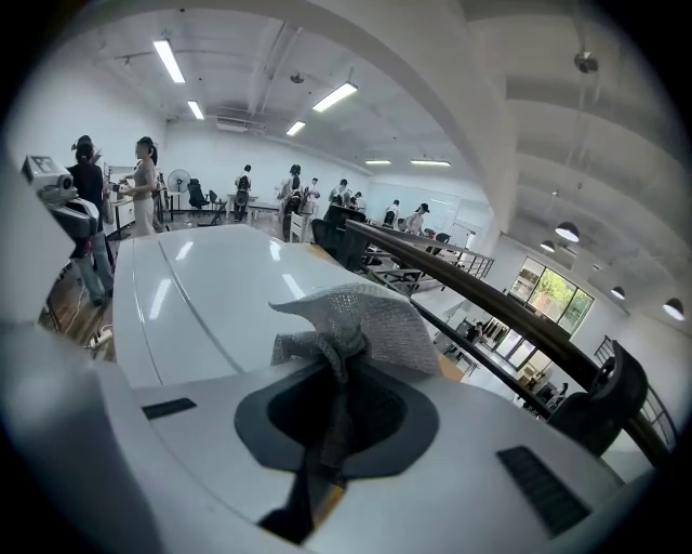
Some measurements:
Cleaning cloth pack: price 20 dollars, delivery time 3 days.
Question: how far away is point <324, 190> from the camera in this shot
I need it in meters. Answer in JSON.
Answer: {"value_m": 5.70}

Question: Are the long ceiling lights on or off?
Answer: The long ceiling lights are on.

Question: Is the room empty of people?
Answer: No, several people are there.

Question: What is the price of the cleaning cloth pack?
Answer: The cleaning cloth pack costs 20 dollars.

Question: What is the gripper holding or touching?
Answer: It is touching a crumpled piece of greyish, mesh-like material.

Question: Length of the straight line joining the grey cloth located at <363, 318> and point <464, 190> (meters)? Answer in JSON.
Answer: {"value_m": 5.64}

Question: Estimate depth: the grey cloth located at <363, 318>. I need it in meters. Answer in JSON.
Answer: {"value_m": 0.09}

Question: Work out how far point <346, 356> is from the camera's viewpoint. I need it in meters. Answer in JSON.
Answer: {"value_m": 0.10}

